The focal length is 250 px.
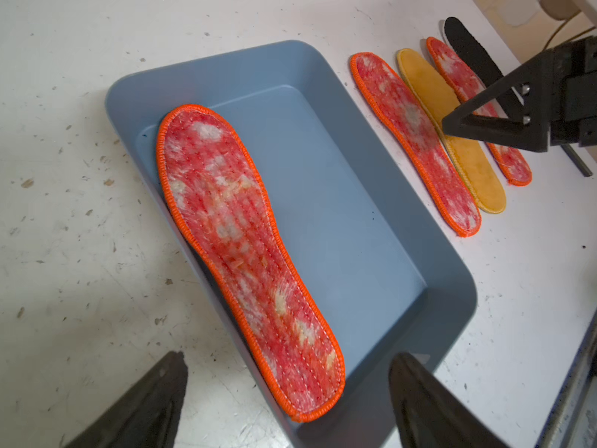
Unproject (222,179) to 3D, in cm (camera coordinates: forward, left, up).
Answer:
(19.3, 6.0, 3.3)

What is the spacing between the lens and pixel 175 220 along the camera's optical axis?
0.172m

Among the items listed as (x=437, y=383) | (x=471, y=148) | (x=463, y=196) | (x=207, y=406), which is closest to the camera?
(x=437, y=383)

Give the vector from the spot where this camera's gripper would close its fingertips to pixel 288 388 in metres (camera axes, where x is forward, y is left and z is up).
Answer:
(0.069, 0.003, -0.051)

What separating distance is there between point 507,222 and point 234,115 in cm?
34.2

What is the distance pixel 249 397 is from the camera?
16.6 cm

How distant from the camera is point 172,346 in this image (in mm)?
158

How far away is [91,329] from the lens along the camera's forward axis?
0.481 ft

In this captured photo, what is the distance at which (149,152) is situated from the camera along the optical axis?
190 millimetres

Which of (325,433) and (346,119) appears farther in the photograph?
(346,119)

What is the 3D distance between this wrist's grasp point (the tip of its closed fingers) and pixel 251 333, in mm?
80

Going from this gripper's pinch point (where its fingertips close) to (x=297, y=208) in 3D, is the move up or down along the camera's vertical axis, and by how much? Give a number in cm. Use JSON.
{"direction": "up", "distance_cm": 6.3}

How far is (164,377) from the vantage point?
0.253 ft

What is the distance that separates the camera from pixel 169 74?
180mm

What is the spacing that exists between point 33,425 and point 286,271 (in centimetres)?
15.9

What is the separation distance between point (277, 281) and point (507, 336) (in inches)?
9.84

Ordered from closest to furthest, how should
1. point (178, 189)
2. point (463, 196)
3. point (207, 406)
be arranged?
point (207, 406) → point (178, 189) → point (463, 196)

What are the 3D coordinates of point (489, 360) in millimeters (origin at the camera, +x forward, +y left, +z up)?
(243, -180, -121)

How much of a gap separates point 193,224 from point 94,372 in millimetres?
98

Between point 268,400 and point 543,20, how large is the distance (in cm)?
75.3

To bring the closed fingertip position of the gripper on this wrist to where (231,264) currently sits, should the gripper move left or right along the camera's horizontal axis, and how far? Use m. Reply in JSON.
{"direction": "left", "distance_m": 0.044}

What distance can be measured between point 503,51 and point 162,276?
64.5 cm

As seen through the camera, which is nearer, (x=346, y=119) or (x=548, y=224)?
(x=346, y=119)

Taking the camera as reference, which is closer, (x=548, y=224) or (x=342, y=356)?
(x=342, y=356)

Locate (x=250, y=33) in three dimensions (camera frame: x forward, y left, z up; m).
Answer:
(0.265, 0.052, 0.192)

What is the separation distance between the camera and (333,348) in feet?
0.599

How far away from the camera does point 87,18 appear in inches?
8.08
